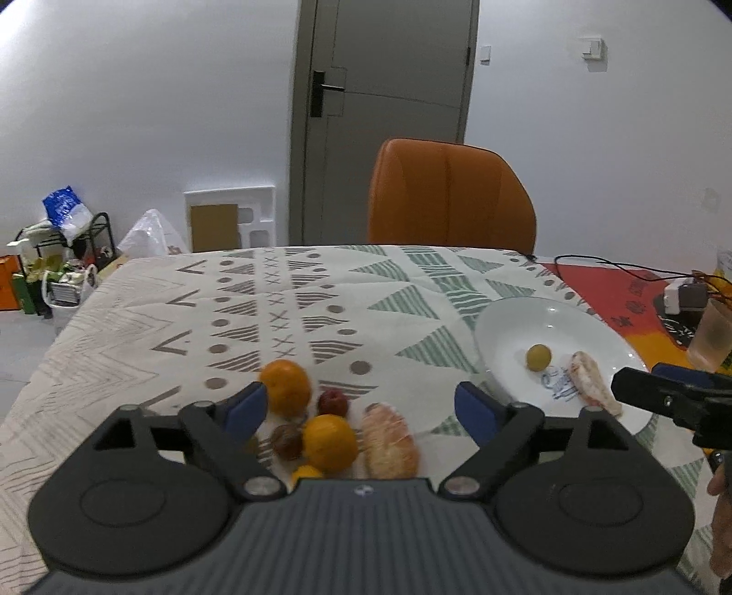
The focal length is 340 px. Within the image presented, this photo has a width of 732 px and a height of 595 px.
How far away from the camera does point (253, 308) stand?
369 millimetres

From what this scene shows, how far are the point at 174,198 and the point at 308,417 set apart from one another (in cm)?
165.0

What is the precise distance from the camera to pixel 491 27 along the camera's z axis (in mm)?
1172

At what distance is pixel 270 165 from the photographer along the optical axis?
1520mm

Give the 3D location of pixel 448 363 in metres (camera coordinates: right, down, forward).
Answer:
(0.082, 0.055, 0.317)

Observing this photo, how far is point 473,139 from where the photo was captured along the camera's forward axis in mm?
1546

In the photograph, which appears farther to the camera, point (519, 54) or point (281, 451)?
point (519, 54)

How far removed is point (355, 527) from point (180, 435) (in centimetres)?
6.0

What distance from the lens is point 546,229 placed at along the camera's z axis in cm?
115.2

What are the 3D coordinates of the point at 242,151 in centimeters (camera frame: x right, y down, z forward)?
(-58.4, -74.3, 144.9)

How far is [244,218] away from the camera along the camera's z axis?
1595 millimetres

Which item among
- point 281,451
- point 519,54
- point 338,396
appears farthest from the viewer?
point 519,54

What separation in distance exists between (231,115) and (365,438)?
161.6 cm

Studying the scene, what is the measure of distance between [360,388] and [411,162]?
0.608m

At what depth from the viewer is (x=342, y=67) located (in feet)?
4.334

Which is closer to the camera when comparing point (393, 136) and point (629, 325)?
point (629, 325)

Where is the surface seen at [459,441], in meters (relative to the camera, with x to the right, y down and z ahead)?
(0.075, 0.105, 0.243)

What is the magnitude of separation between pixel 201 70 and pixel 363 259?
4.782ft

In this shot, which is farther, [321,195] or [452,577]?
[321,195]

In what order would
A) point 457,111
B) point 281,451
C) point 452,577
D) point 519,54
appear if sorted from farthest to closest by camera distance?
point 457,111
point 519,54
point 281,451
point 452,577

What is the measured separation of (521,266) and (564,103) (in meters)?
0.894

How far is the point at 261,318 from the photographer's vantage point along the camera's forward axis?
0.355m

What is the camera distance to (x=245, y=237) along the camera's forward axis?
164.2cm
